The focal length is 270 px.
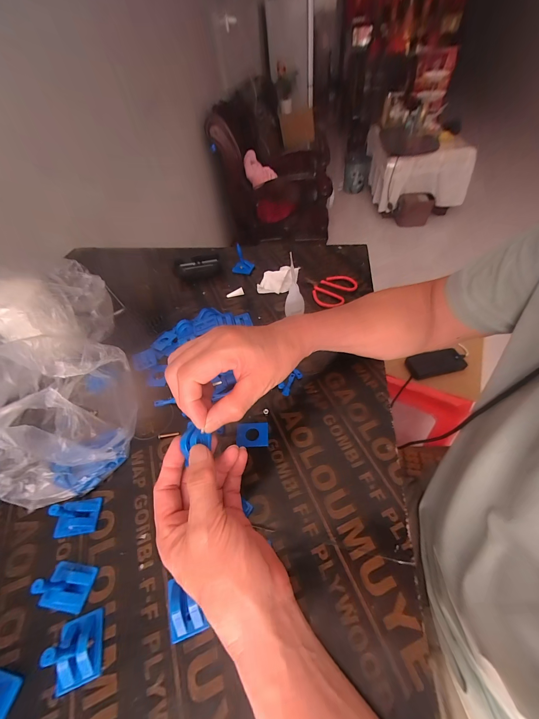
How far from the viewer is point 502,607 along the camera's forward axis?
25.4 centimetres

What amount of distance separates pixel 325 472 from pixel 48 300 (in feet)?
1.528

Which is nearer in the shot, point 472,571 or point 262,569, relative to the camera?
point 262,569

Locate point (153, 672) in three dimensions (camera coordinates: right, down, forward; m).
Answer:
(-0.096, 0.259, 0.220)

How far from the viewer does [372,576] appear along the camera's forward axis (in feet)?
0.811

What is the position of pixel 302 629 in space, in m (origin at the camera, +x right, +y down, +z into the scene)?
(0.024, 0.190, 0.187)

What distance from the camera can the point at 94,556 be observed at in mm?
276

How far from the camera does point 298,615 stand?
192 mm

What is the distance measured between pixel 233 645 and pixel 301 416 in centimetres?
22.7

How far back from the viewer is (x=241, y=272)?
1.961 feet

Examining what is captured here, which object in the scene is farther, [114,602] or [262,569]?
[114,602]

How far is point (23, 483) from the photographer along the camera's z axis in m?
0.300

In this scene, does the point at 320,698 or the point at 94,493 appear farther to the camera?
the point at 94,493

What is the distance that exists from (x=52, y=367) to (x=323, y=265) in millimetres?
517

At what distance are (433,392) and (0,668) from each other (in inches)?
34.16

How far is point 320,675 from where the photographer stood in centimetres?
17.1

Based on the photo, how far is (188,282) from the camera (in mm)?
584

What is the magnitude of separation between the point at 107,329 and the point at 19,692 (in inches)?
17.18

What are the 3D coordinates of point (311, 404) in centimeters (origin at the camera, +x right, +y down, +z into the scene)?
(5.8, 6.2, 37.1)

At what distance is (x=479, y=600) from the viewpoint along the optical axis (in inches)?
10.67

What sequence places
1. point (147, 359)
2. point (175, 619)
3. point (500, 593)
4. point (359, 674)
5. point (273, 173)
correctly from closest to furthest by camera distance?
1. point (359, 674)
2. point (175, 619)
3. point (500, 593)
4. point (147, 359)
5. point (273, 173)

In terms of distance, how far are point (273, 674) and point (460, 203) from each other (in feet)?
9.124

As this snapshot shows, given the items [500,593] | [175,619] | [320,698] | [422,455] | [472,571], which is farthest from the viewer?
[422,455]
